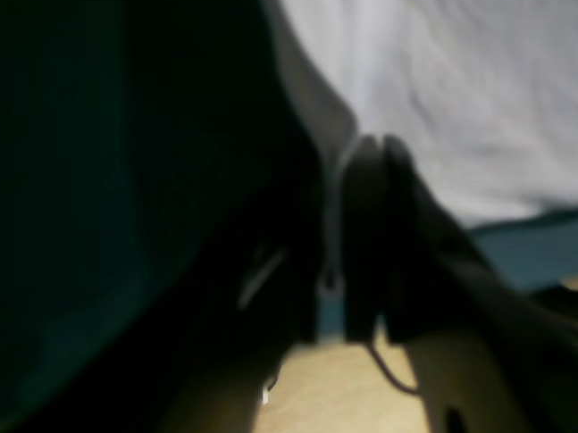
<question>I'd like the distance from the camera to point (143,216). Report lengths in centimetres. Round it.</question>
<answer>11 cm.</answer>
<question>What depth would a depth sensor at the camera report for point (556,399), in centimetres? Round it.</question>
<answer>5 cm.</answer>
<question>depth of point (118,237)
Report lengths in centimetres. Round it.</question>
<answer>11 cm.</answer>
<question>Can you estimate how far point (160,152) is from point (82,222), in centimetres? Round it.</question>
<answer>2 cm.</answer>
<question>Estimate depth: point (82,222). Report lengths in centimetres. Round it.</question>
<answer>11 cm.</answer>
